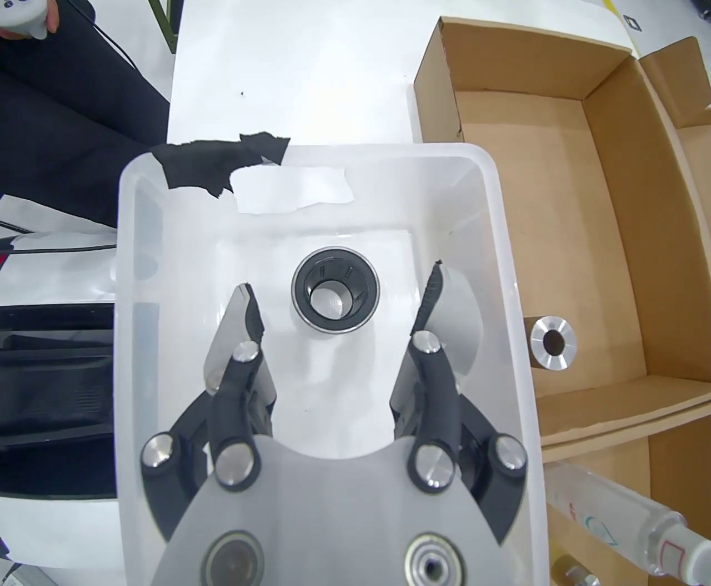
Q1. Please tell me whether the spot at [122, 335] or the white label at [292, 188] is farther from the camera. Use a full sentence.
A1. Between the spot at [122, 335] and the white label at [292, 188], the one lying at greater depth is the white label at [292, 188].

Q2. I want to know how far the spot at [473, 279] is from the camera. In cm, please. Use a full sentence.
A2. Along the camera's viewing axis, the spot at [473, 279] is 15.7 centimetres out.

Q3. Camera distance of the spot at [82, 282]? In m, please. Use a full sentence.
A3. Measured from the camera, the spot at [82, 282] is 0.401 metres away.

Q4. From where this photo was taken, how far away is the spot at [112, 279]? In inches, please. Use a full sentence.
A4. The spot at [112, 279] appears at a camera distance of 16.1 inches.

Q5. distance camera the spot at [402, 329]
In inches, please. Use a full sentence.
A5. From where the picture was taken, the spot at [402, 329] is about 8.7 inches away.

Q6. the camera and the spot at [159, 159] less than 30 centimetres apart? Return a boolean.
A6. true

